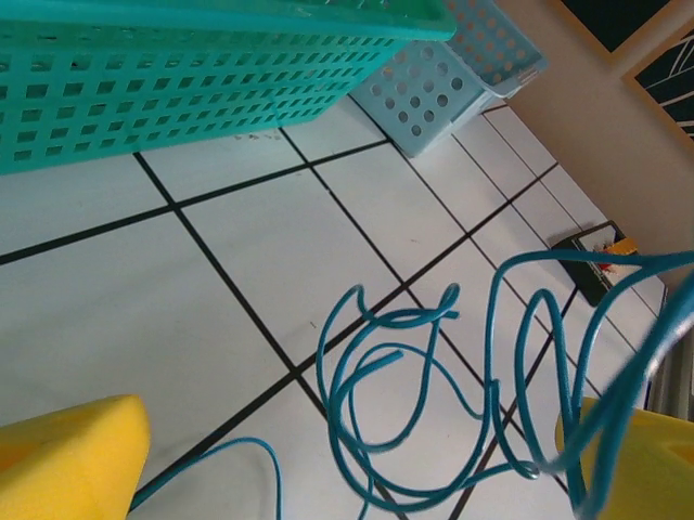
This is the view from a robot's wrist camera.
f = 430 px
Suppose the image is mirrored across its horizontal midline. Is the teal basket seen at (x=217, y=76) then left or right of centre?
left

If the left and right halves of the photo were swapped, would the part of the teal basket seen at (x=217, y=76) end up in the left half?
no

